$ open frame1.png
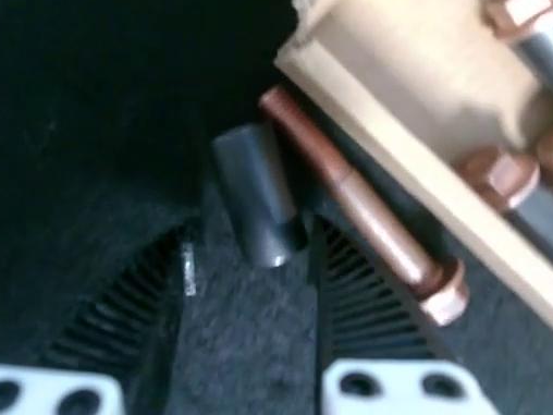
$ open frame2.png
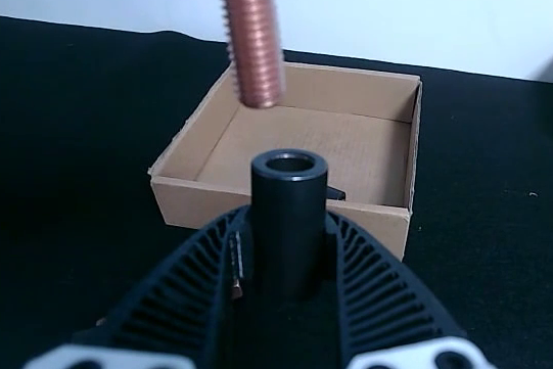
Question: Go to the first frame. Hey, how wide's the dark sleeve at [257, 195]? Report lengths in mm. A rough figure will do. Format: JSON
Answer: {"value_mm": 16}

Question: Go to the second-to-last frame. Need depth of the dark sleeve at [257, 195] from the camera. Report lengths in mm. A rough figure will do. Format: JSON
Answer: {"value_mm": 121}

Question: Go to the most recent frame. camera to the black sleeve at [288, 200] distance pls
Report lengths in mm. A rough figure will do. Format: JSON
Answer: {"value_mm": 109}

